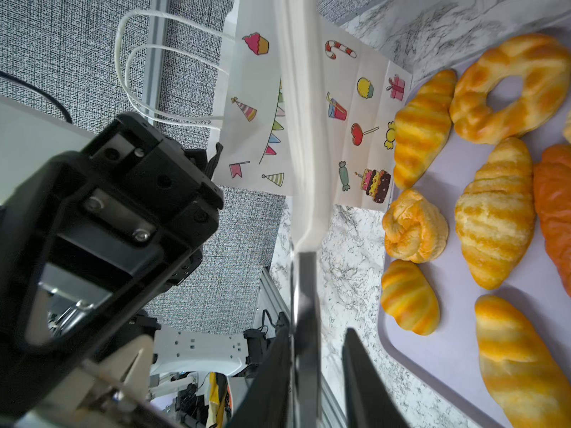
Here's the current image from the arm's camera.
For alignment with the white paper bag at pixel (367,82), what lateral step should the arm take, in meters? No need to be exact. 0.07 meters right
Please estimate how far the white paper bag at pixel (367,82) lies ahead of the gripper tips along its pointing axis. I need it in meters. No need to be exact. around 0.32 meters
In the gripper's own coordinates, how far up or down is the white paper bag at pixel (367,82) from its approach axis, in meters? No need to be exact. 0.08 meters up
